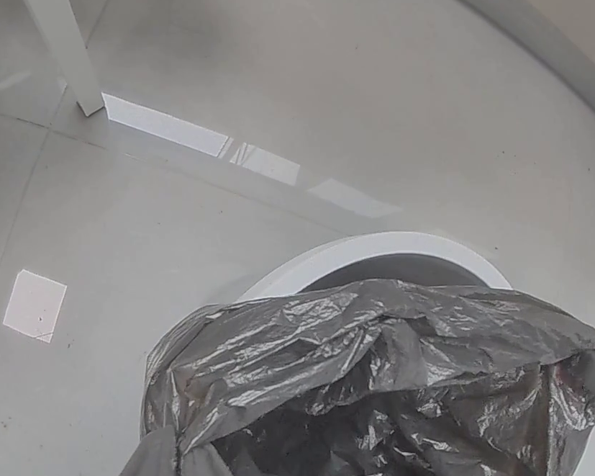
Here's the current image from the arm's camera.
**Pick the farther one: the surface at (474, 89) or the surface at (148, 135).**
surface at (474, 89)

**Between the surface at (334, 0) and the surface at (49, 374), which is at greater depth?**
surface at (334, 0)

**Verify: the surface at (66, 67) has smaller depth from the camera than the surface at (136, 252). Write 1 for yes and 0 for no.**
1

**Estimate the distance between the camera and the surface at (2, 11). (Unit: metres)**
0.318

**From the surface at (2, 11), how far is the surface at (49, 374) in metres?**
0.450

